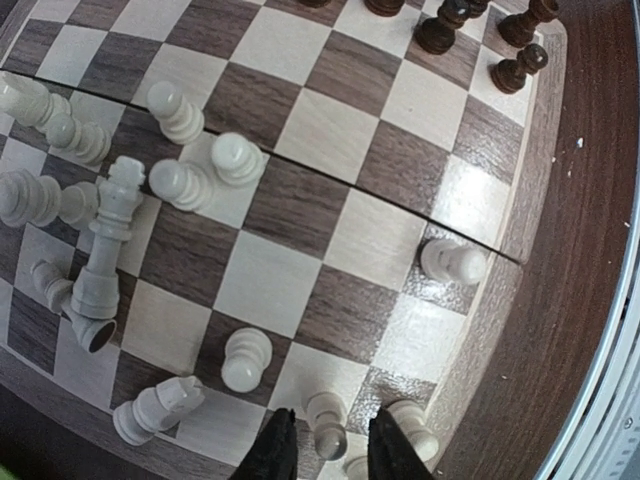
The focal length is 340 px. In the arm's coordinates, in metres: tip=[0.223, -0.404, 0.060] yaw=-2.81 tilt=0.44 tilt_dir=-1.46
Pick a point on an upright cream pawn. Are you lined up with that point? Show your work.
Upright cream pawn: at (328, 420)
Going straight down, the gripper lands at: (326, 396)
Error right in the image ≈ 0.000 m
Error up in the image ≈ -0.006 m
Image right, in the arm's axes = (cos(yaw), sin(yaw)) = (cos(-2.81), sin(-2.81)) = (-0.946, -0.326)
Image up, in the arm's axes = (-sin(yaw), cos(yaw)) = (0.326, -0.946)
Move = error right * image right + error up * image up = 0.000 * (-0.946, -0.326) + (-0.006) * (0.326, -0.946) = (-0.002, 0.006) m
Target = tip + move = (0.223, -0.404) + (-0.002, 0.006) = (0.221, -0.398) m
Distance to move = sqrt((-0.002)^2 + 0.006^2) = 0.006 m
Lined up (within 0.02 m)? 0.006 < 0.02, so yes
